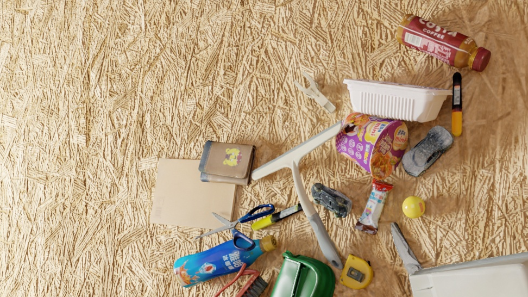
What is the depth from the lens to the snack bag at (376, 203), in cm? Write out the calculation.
Edges: (382, 181), (364, 232)
True span across the line of sight ≈ 9.9 cm
Span in pixels = sqrt((382 - 364)^2 + (232 - 181)^2) = 54 px
Focal length ≈ 500 px
Distance from the camera = focal length * true span / span in pixels = 500 * 9.9 / 54 = 91.7 cm
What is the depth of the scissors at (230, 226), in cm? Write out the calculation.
Edges: (195, 238), (274, 207)
True span across the line of sight ≈ 16.8 cm
Span in pixels = sqrt((274 - 195)^2 + (238 - 207)^2) = 85 px
Distance from the camera = focal length * true span / span in pixels = 500 * 16.8 / 85 = 98.8 cm
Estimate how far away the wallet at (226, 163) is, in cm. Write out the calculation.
Edges: (200, 160), (252, 166)
True span across the line of sight ≈ 10.8 cm
Span in pixels = sqrt((252 - 200)^2 + (166 - 160)^2) = 52 px
Distance from the camera = focal length * true span / span in pixels = 500 * 10.8 / 52 = 103.8 cm
